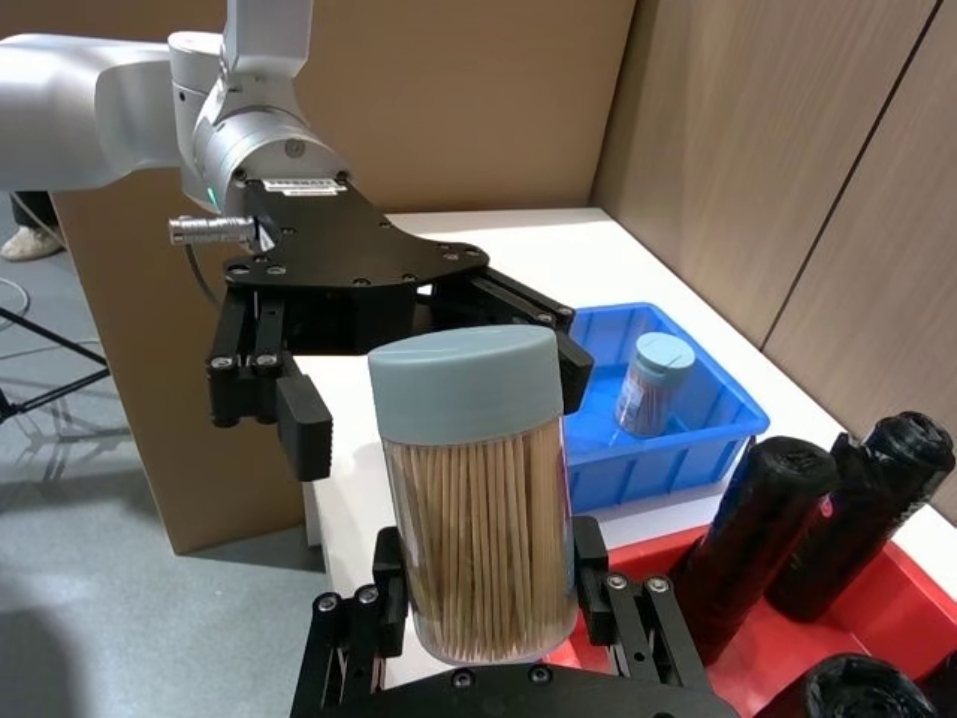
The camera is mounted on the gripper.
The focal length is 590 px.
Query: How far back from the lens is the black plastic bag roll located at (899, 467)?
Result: Maybe 313 mm.
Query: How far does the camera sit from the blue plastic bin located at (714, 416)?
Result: The depth is 497 mm.
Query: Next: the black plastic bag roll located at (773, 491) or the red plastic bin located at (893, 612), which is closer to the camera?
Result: The black plastic bag roll, by the look of it.
